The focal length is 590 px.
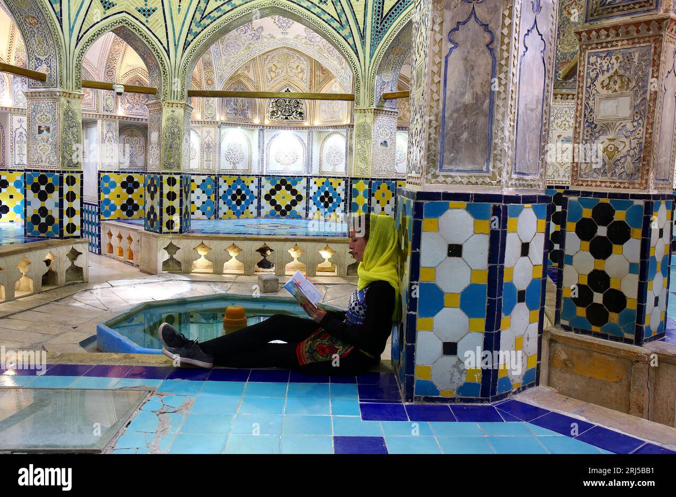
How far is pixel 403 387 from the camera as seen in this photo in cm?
322

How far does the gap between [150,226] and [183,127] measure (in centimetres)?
174

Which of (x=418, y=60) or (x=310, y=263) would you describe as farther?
(x=310, y=263)

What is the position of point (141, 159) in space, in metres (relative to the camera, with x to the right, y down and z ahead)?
(-4.36, -1.97, 13.06)

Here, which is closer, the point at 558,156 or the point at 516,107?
the point at 516,107

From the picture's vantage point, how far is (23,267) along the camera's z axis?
296 inches

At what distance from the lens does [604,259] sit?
473cm

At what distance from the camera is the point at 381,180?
10274mm

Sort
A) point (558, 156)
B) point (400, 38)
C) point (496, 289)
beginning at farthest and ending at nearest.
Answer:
point (400, 38) > point (558, 156) > point (496, 289)

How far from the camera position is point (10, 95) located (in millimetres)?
11494

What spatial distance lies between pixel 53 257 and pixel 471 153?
6.84m

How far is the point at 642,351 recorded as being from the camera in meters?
4.46

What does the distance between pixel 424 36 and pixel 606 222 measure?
96.0 inches

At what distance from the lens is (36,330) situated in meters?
5.91

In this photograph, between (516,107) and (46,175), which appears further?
(46,175)

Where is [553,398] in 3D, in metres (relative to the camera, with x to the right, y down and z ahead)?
(1.18, 0.82, 3.22)

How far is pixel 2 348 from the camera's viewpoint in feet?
16.8

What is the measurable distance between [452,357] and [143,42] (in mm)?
8228

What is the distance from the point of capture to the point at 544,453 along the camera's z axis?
102 inches

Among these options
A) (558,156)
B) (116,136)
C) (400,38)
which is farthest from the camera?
(116,136)

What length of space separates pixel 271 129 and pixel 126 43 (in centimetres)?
360

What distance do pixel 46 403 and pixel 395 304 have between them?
1.96 metres

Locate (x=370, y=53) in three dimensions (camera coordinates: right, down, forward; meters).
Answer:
(0.55, -3.28, 9.90)
